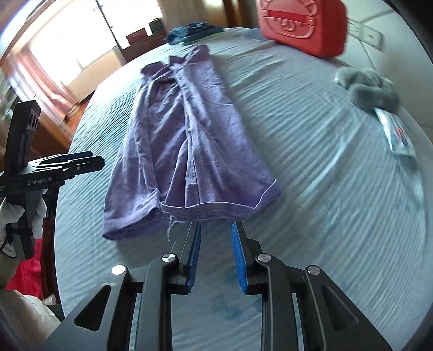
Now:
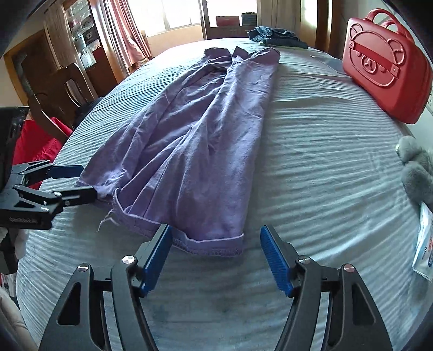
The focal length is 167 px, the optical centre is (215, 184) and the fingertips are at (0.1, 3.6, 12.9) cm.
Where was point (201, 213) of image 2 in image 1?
[242, 181]
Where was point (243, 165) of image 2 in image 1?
[245, 138]
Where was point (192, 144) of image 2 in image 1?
[203, 140]
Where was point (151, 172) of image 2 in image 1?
[181, 176]
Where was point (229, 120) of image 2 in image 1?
[211, 114]
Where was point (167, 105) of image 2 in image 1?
[147, 127]
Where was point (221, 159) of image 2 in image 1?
[228, 142]
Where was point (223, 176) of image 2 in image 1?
[237, 152]
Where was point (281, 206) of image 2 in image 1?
[282, 155]
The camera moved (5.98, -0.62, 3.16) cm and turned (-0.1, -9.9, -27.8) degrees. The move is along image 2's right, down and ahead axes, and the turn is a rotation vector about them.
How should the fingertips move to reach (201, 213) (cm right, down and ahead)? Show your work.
Same point in image 1: (242, 181)
Lens distortion: small
Corrected for the turn = (242, 181) rotated by (0.1, 9.9, 27.8) degrees = (270, 201)
Parallax in x = 270 - 201 = 69 px
Pixels from centre = 270 - 215 = 55 px
Depth = (focal length × move right - pixels from centre × move ahead) / parallax = (167 × 5.98 - 55 × 3.16) / 69 = (998.66 - 173.8) / 69 = 824.86 / 69 = 12.0 cm
Right of the camera = (x - centre x) × depth / focal length = (201 - 215) × 12.0 / 167 = -1.0 cm
Down from the camera = (y - centre y) × depth / focal length = (213 - 184) × 12.0 / 167 = 2.1 cm
From the fingertips = (right, down, depth) - fingertips = (-1.0, 2.1, 12.0) - (0.1, 3.6, 12.9) = (-1.1, -1.5, -0.9) cm
If I closed now, would that point be between the fingertips? maybe
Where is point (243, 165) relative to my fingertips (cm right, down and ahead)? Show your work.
Same point in image 1: (245, 138)
Lens distortion: small
Corrected for the turn = (245, 138) rotated by (0.1, 9.9, 27.8) degrees = (295, 163)
Parallax in x = 295 - 243 = 52 px
Pixels from centre = 295 - 215 = 80 px
Depth = (focal length × move right - pixels from centre × move ahead) / parallax = (167 × 5.98 - 80 × 3.16) / 52 = (998.66 - 252.8) / 52 = 745.86 / 52 = 14.3 cm
Right of the camera = (x - centre x) × depth / focal length = (243 - 215) × 14.3 / 167 = 2.4 cm
Down from the camera = (y - centre y) × depth / focal length = (165 - 184) × 14.3 / 167 = -1.6 cm
From the fingertips = (right, down, depth) - fingertips = (2.4, -1.6, 14.3) - (0.1, 3.6, 12.9) = (2.3, -5.2, 1.4) cm
If I closed now, would that point be between the fingertips? no
